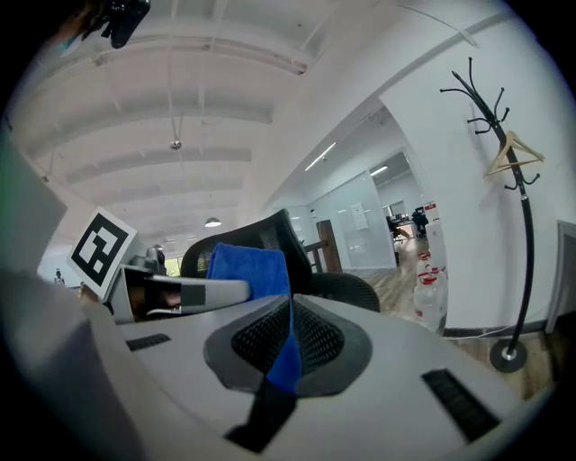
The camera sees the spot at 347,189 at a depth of 3.4 m.
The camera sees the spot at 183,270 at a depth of 0.3 m.
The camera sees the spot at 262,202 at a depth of 3.2 m.
